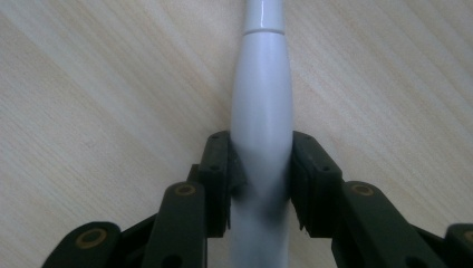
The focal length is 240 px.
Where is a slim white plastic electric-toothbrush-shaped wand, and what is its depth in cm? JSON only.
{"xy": [262, 112], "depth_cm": 8.1}
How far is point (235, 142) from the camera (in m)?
0.087
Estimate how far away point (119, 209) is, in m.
0.118
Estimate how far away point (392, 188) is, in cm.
11.6
